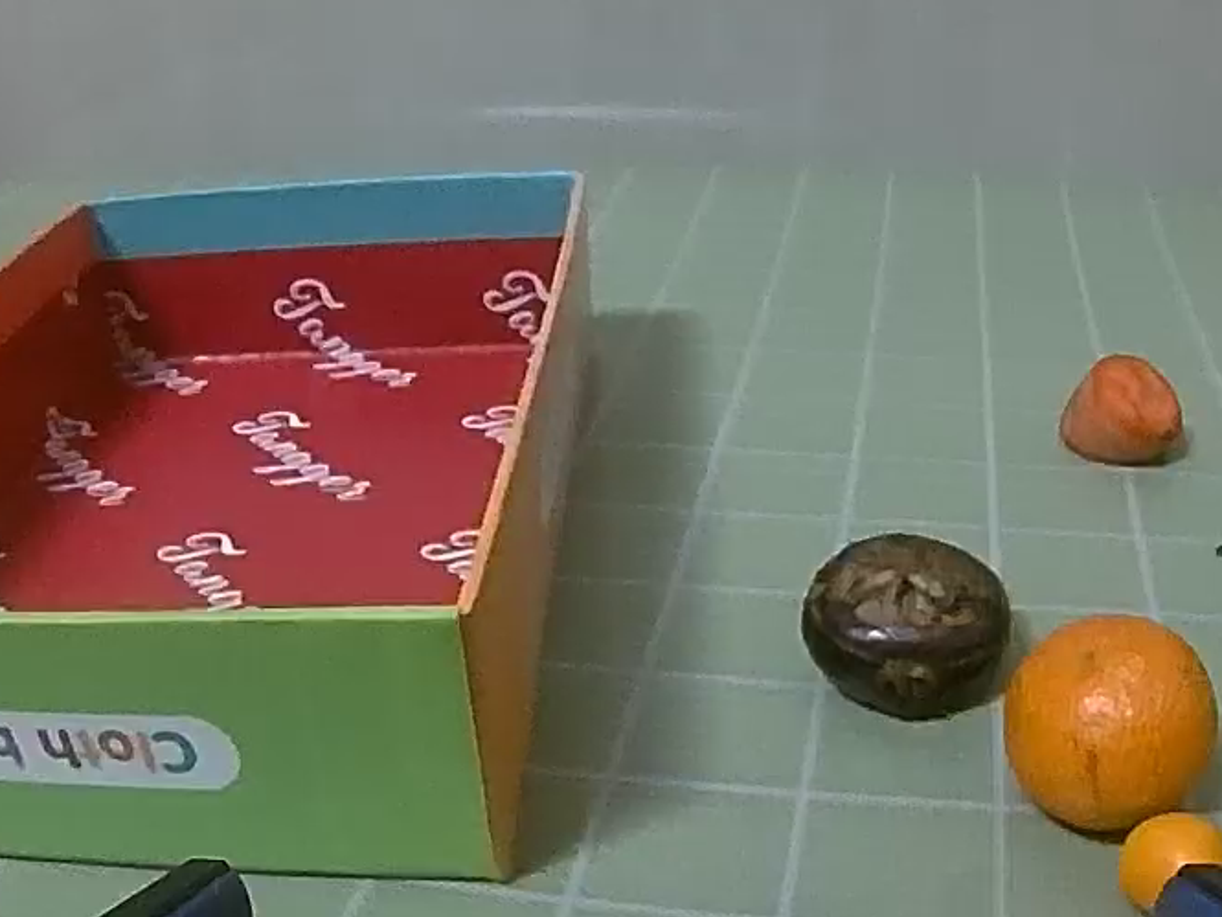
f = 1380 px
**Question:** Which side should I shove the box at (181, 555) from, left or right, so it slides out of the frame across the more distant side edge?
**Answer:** left

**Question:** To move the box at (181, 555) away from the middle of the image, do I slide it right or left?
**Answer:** left

